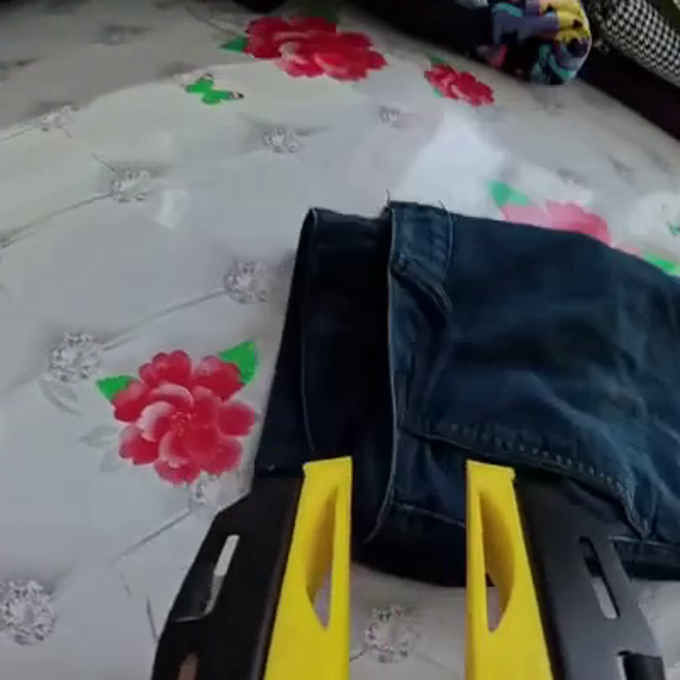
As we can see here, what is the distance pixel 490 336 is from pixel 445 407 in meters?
0.057

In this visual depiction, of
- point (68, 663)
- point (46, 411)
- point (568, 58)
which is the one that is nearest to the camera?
point (68, 663)

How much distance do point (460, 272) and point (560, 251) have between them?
3.38 inches

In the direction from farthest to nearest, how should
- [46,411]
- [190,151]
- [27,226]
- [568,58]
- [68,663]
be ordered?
[568,58]
[190,151]
[27,226]
[46,411]
[68,663]

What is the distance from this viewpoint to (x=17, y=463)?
0.690 ft

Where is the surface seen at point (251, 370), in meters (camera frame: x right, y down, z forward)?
(-0.048, 0.015, 0.262)

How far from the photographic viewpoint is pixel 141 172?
316 mm

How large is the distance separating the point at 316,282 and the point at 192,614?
0.702 ft

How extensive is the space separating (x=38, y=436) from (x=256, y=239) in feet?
0.558

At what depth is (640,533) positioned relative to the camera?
21.9 centimetres

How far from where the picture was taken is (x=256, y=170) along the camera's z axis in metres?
0.336

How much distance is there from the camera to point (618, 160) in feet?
1.593

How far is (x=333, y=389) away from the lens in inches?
9.78

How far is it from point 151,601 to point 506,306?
0.252 meters

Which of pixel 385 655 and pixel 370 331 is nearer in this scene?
pixel 385 655

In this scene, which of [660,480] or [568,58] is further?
[568,58]

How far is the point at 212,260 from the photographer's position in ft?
0.958

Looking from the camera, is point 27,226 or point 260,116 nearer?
point 27,226

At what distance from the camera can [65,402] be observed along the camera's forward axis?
0.232 m

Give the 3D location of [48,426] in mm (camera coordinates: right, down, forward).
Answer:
(-152, 36, 224)

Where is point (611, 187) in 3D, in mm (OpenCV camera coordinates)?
(274, -176, 450)

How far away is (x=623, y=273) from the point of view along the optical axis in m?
0.315

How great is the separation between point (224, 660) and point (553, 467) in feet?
0.691
